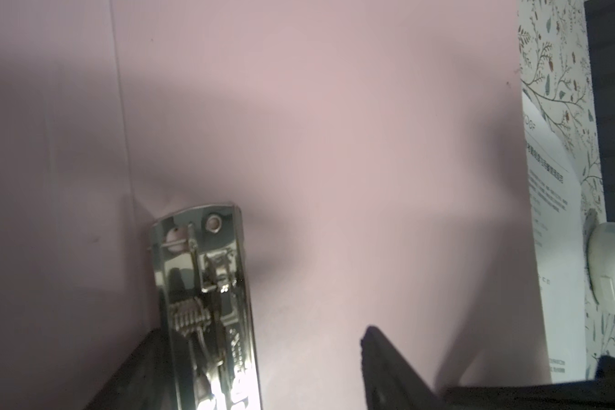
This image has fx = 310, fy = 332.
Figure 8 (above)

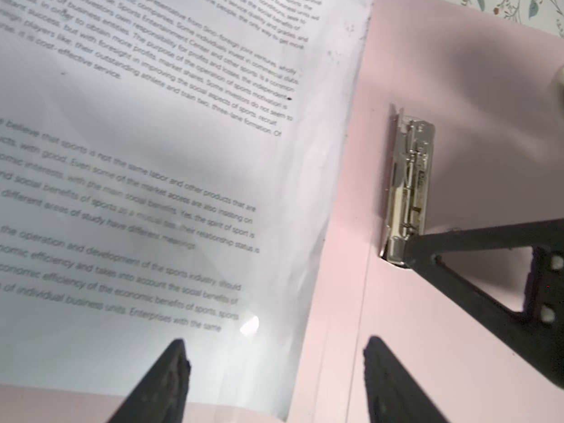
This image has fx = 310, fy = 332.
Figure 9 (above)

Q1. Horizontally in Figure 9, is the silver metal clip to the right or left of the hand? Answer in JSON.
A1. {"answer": "right"}

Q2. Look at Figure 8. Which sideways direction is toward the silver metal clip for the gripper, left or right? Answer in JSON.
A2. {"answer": "left"}

